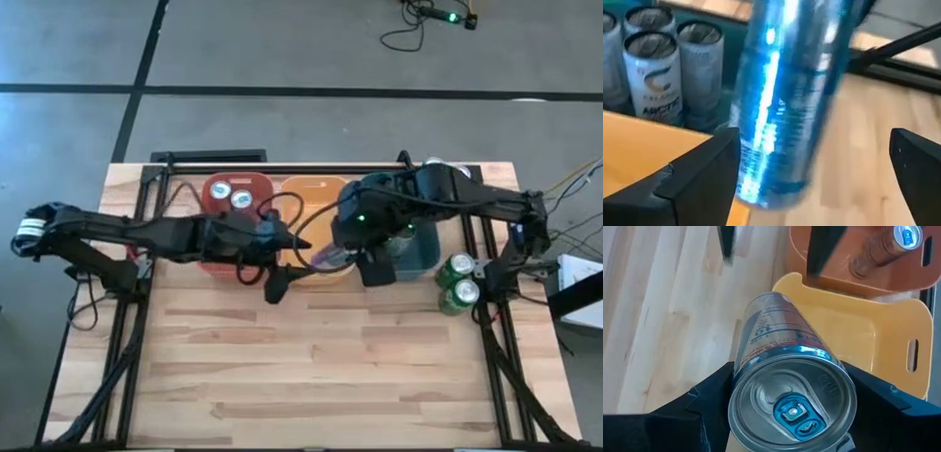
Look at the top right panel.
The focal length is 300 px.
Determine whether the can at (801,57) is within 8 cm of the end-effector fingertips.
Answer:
yes
